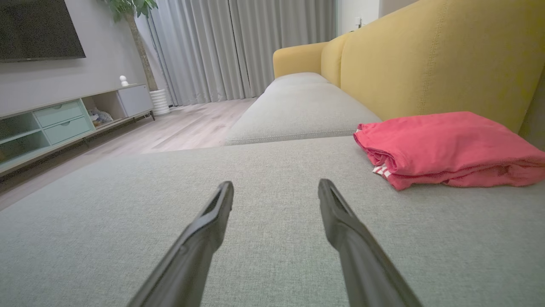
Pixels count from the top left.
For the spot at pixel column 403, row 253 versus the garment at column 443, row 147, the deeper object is the garment at column 443, row 147.
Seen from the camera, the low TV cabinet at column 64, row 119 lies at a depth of 174.5 cm.
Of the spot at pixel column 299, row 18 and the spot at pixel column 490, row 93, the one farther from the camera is the spot at pixel column 299, row 18.
